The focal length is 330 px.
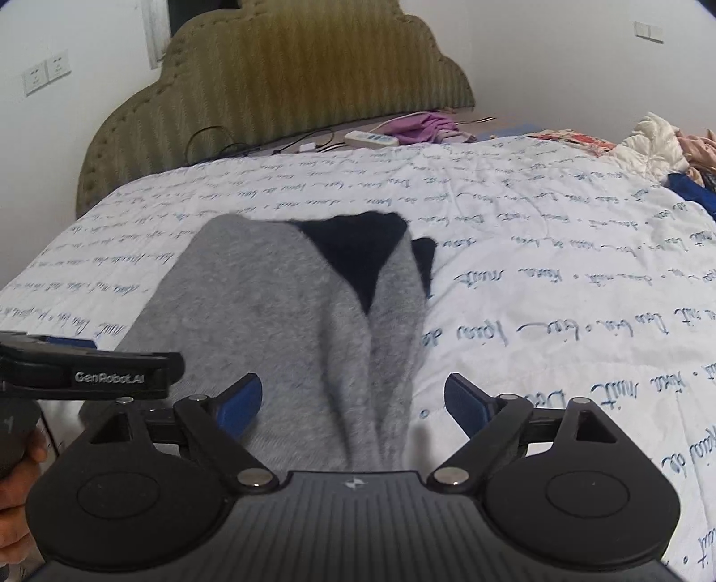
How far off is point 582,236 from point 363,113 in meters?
1.24

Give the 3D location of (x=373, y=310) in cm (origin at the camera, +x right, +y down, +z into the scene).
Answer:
(1.2, 0.4, 20.6)

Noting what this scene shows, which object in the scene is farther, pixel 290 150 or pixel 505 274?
pixel 290 150

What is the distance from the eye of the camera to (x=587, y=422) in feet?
0.25

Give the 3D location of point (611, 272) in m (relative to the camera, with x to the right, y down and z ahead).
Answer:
(0.258, -0.031, 0.265)

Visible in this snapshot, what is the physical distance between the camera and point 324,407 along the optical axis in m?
0.17

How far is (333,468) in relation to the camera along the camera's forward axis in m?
0.14

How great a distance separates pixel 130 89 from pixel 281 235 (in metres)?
0.99

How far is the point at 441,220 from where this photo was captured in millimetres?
377

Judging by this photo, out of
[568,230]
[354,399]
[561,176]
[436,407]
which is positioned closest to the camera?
[354,399]

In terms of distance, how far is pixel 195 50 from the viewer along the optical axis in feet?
2.49

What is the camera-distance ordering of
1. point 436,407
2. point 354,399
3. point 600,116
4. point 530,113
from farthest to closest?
point 530,113, point 600,116, point 436,407, point 354,399

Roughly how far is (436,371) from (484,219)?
239mm

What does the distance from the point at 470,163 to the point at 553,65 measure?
60.84 inches

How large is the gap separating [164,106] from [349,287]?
1024mm

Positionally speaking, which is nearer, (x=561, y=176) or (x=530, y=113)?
(x=561, y=176)

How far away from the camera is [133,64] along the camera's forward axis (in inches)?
26.85

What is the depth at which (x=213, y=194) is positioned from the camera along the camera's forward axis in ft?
1.74

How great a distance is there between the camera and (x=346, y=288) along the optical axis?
0.21 m

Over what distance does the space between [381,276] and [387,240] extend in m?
0.04

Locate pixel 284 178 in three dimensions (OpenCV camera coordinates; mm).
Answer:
(-122, -216, 549)

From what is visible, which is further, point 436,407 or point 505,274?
point 505,274

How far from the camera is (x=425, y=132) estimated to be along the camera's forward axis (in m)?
0.86
